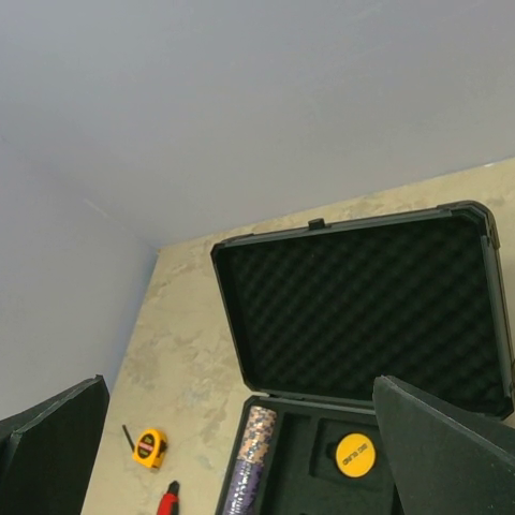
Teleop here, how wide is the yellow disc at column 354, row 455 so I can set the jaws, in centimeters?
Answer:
4.5 centimeters.
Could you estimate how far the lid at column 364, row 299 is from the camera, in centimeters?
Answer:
51.7 centimeters.
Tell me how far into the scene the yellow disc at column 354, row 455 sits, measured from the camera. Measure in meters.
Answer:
0.532 meters.
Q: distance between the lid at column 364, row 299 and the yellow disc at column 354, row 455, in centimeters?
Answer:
18.1 centimeters.
